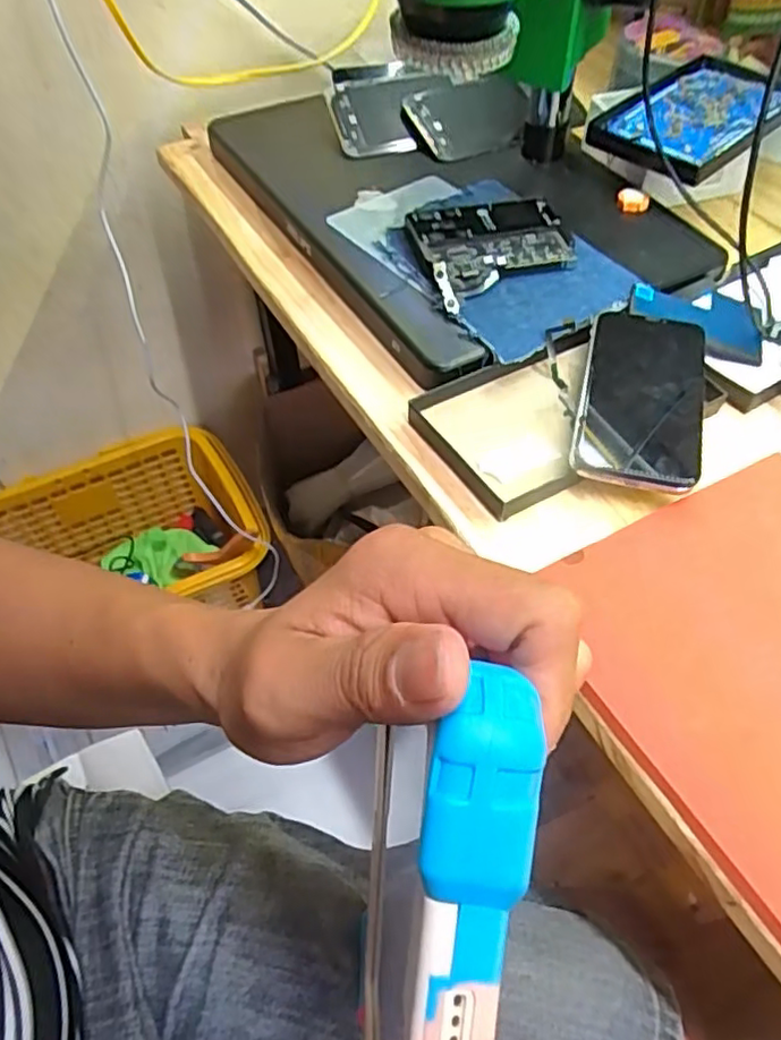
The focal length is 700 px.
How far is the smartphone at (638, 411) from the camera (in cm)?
41.9
